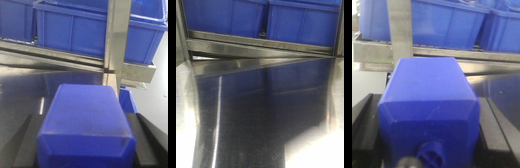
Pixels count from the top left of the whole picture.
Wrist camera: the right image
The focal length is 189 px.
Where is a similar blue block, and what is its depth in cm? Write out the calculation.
Position in the image: (428, 95)
Edges: (378, 112), (479, 112)
Size in the image = 479 - 378 = 101 px
Physical size ≈ 4.1 cm
Depth = focal length · physical size / size in the image = 189 · 4.1 / 101 = 7.7 cm
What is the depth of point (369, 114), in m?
0.09
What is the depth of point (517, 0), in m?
0.96
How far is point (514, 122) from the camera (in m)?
0.44
